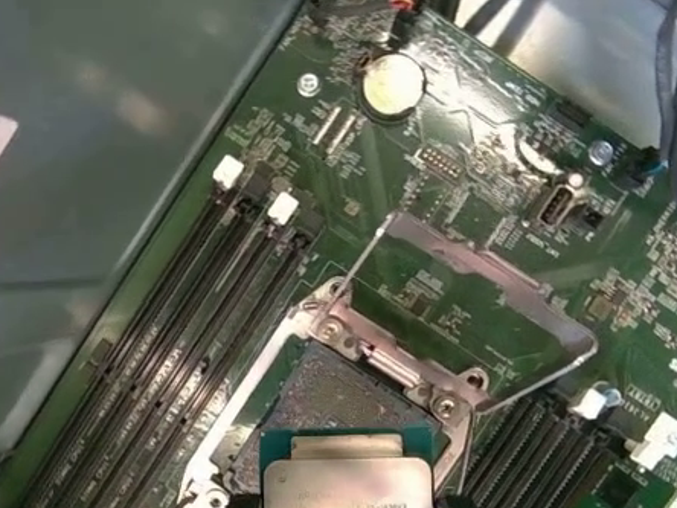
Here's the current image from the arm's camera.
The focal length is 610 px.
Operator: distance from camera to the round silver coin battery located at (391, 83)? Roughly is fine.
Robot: Close to 20 cm.
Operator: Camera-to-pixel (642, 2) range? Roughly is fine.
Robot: It's roughly 22 cm from the lens.
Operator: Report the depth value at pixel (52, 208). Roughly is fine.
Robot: Maybe 13 cm.
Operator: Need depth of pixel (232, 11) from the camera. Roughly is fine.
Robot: Around 16 cm.
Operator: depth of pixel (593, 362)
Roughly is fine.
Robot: It's 21 cm away.
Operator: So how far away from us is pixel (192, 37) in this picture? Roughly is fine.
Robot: Estimated at 15 cm.
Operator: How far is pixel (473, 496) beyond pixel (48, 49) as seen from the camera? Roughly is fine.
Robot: About 10 cm.
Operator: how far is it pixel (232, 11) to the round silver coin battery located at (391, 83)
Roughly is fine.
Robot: Straight line: 6 cm.
